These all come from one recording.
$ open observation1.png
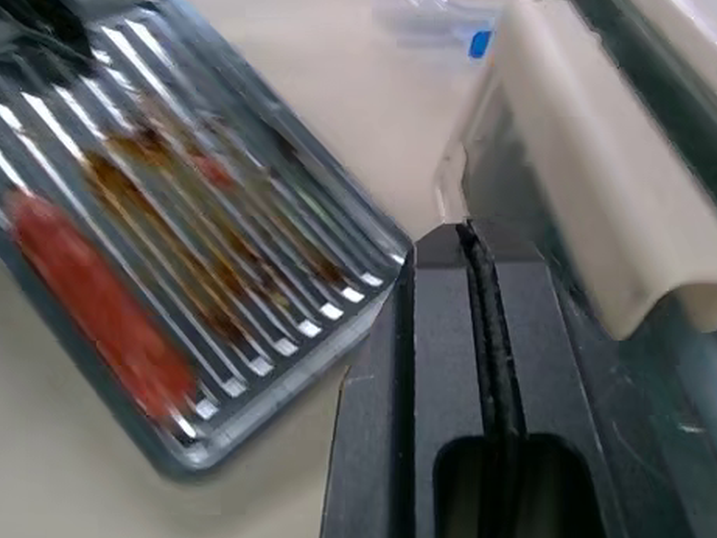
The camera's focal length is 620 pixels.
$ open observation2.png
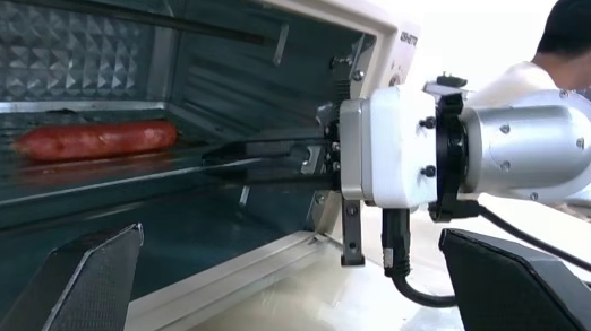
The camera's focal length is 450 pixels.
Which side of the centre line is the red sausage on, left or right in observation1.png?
Left
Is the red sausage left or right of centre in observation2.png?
Left
